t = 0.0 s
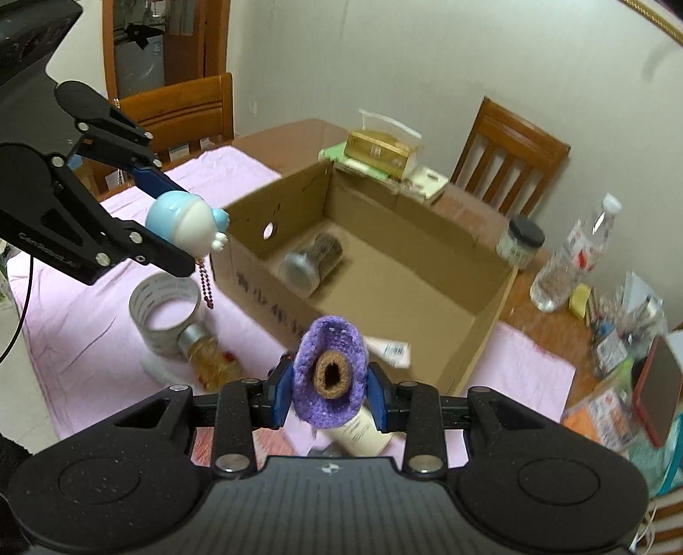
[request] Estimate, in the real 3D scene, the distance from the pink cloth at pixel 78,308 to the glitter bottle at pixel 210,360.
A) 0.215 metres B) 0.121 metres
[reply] A
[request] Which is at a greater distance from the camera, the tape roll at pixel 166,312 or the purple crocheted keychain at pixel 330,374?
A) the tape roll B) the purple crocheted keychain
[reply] A
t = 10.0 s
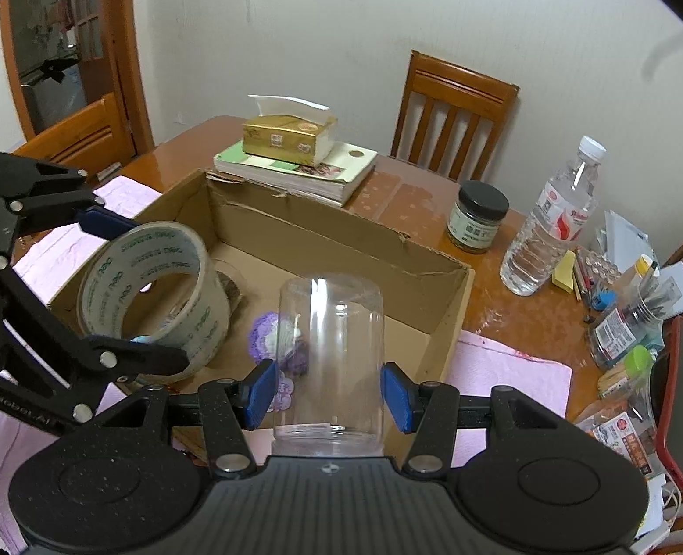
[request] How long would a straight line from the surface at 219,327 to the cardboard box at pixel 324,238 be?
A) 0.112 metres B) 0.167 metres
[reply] B
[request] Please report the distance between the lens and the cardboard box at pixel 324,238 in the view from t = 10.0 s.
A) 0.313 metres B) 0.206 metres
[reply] A
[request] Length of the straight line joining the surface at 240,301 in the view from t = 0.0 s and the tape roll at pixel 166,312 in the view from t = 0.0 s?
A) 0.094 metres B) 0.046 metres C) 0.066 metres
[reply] A
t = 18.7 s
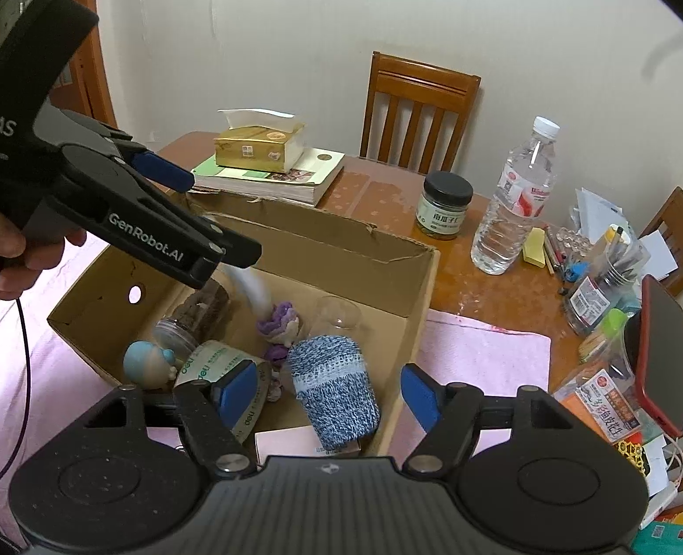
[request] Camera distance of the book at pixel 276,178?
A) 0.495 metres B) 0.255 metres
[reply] A
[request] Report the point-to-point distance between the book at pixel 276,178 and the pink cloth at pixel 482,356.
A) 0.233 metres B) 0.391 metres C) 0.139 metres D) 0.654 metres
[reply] B
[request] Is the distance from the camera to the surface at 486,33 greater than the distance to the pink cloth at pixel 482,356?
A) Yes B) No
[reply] A
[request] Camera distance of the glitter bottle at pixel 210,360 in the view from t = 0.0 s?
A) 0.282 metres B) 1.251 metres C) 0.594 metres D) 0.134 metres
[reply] A
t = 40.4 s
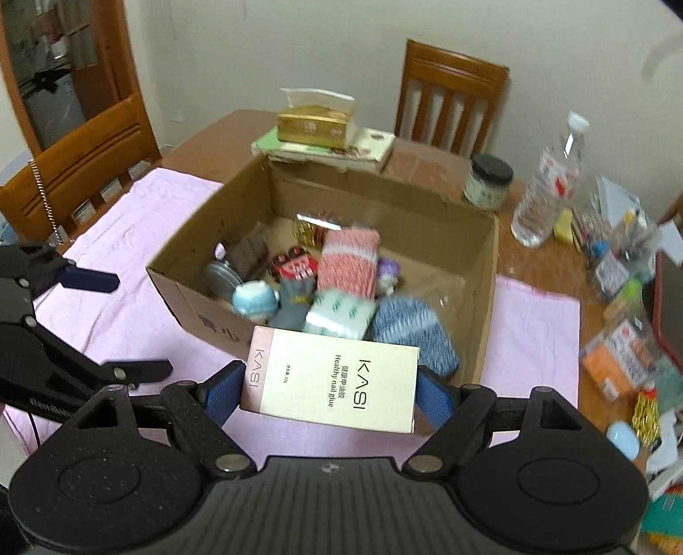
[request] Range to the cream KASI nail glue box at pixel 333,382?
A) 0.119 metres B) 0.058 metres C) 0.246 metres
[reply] A
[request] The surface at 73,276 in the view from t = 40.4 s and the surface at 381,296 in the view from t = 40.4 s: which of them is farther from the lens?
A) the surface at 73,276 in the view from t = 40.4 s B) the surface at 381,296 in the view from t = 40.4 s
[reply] B
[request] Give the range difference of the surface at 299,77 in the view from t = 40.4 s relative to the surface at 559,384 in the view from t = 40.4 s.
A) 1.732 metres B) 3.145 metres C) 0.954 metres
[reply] C
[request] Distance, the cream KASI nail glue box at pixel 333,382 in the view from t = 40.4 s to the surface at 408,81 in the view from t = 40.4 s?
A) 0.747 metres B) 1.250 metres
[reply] B
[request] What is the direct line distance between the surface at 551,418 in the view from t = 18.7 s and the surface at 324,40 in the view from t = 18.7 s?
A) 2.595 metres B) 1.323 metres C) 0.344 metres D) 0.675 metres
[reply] B
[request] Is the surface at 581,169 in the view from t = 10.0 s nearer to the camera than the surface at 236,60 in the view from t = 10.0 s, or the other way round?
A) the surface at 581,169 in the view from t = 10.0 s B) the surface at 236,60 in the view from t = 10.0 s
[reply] A
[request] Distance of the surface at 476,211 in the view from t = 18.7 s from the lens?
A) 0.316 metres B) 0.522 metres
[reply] B
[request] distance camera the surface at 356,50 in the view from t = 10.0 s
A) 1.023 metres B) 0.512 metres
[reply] A
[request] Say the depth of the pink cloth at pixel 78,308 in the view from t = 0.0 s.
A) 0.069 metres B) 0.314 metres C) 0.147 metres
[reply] B
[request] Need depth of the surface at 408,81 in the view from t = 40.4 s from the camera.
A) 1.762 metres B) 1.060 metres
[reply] B
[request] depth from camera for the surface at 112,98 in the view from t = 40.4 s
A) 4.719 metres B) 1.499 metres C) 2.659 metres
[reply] B
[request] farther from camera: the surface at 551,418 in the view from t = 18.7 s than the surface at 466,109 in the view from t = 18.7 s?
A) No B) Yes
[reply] A
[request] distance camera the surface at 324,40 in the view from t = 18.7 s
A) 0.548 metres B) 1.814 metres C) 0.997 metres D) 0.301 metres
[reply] C
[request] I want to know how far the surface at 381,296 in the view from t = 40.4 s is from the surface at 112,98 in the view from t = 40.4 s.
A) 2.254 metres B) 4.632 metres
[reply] A
